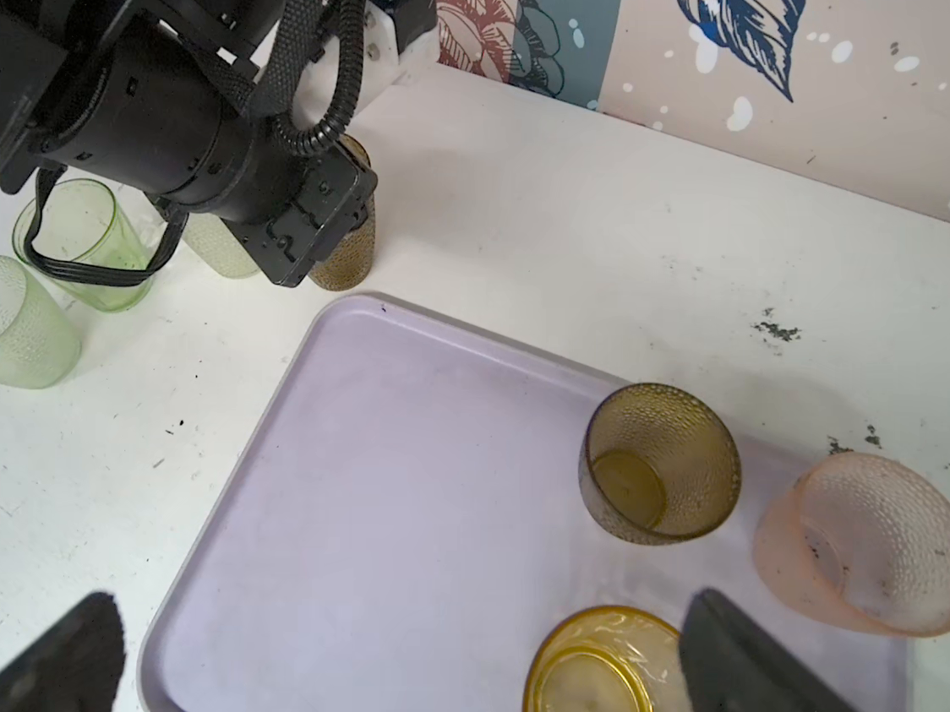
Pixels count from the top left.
<question>In this image, how far are the gripper's fingertips from the amber-yellow smooth plastic tumbler at (595, 708)?
[A] 9cm
[B] 13cm
[C] 19cm
[D] 28cm</question>
<answer>D</answer>
<question>what sideways move puts the gripper in line with the pink dimpled plastic tumbler at (868, 549)?
[A] 25cm to the left
[B] 25cm to the right</question>
<answer>B</answer>
<question>How far away does the pink dimpled plastic tumbler at (868, 549) sit from the point where this was shot?
[A] 62cm
[B] 15cm
[C] 31cm
[D] 127cm</question>
<answer>C</answer>
